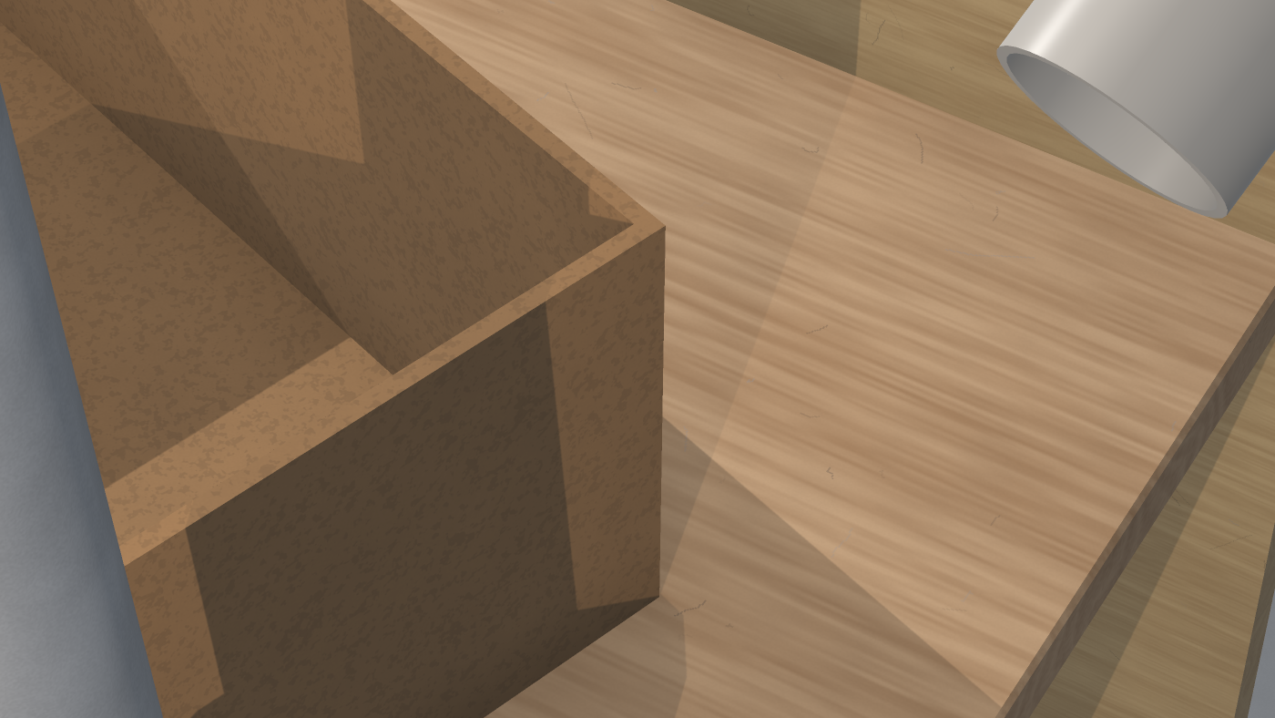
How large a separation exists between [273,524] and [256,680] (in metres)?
0.061

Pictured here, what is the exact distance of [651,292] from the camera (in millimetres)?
1085

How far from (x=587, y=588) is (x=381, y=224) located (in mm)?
138

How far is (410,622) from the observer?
1.100m

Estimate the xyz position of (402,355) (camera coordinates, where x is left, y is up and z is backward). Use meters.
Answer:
(0.078, 0.001, -1.240)

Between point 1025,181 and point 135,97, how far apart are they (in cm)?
31.3

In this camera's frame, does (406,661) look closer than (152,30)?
Yes

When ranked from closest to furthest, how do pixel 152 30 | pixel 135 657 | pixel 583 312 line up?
1. pixel 135 657
2. pixel 583 312
3. pixel 152 30

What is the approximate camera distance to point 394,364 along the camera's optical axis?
4.094ft

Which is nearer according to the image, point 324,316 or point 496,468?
point 496,468

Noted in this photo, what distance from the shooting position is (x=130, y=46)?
1.286m

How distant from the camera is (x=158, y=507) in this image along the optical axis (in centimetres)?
121.5

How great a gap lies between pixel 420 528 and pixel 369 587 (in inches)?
0.87

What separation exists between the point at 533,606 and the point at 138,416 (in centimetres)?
17.4

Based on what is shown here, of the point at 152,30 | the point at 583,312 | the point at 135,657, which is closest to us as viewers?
the point at 135,657

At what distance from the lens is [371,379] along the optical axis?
4.108ft

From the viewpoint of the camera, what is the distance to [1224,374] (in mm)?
1262

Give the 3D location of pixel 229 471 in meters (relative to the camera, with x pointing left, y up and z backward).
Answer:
(0.133, -0.037, -1.225)

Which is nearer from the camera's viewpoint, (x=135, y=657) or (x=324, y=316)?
(x=135, y=657)

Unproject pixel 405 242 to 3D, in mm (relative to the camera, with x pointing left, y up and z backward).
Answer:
(74, 37, -1194)

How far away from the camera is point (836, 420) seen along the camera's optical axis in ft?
4.086

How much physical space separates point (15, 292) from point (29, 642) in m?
0.087

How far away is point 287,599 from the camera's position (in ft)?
3.435
